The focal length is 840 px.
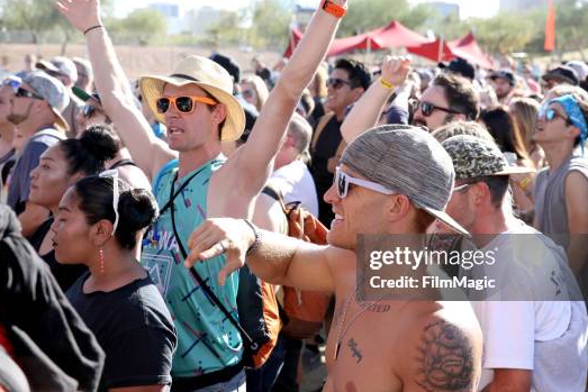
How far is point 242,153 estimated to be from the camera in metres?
3.53

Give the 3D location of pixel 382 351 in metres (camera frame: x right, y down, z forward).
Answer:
(0.26, 0.46, 2.50)

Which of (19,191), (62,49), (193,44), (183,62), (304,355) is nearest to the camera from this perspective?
(183,62)

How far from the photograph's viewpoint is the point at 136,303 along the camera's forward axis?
10.2ft

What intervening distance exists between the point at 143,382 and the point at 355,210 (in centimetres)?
101

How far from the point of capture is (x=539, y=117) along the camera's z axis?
5.62 m

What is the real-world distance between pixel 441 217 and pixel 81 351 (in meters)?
1.15

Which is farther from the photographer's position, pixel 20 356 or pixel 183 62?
pixel 183 62

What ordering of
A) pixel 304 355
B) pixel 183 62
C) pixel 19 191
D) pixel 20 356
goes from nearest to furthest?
pixel 20 356 < pixel 183 62 < pixel 19 191 < pixel 304 355

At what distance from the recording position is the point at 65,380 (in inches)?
80.9

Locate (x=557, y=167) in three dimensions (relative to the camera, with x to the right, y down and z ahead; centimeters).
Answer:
(170, -18, 544)

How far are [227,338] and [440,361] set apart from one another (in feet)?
4.67

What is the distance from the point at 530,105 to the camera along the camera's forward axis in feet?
20.9

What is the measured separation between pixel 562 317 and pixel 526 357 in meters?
0.28

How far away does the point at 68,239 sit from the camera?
11.3 feet

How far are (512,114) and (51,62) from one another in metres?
4.92

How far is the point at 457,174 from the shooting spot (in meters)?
3.37

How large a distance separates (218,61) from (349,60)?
1.27 meters

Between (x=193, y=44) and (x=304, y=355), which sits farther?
(x=193, y=44)

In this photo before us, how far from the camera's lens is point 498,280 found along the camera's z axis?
3.11 m

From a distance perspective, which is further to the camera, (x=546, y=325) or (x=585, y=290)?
(x=585, y=290)

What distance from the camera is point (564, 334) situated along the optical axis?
10.4 ft

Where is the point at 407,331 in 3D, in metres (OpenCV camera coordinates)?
(0.33, 0.40, 2.47)
